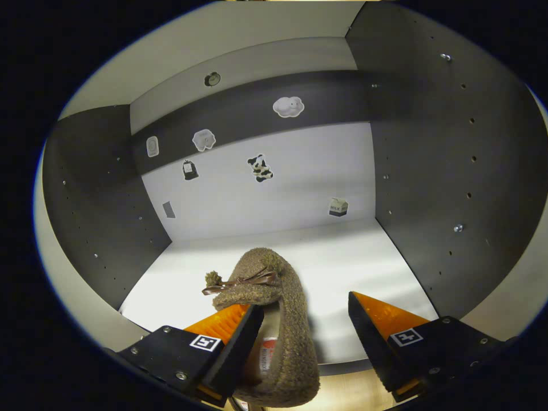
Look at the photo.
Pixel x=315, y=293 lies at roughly 20 centimetres from the camera.
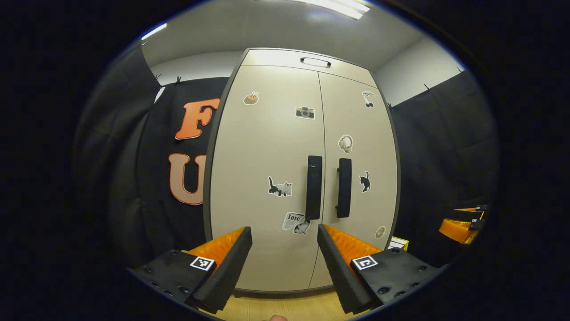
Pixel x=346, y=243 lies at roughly 10 centimetres from the camera.
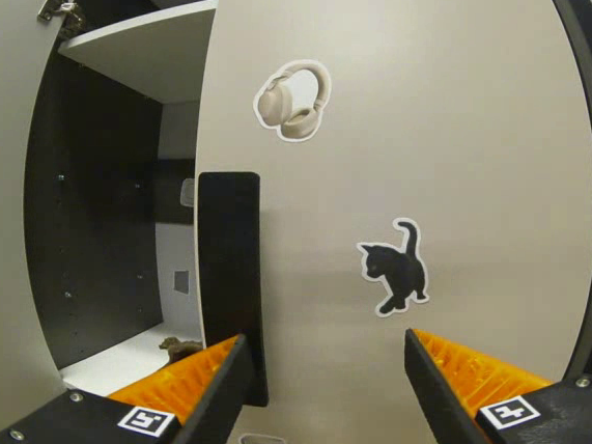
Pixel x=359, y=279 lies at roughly 18 centimetres from the camera.
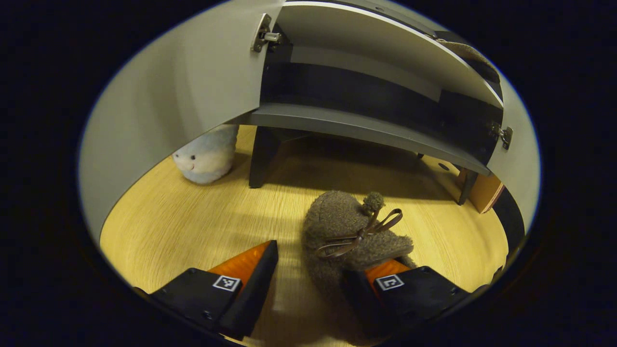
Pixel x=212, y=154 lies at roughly 19 centimetres from the camera.
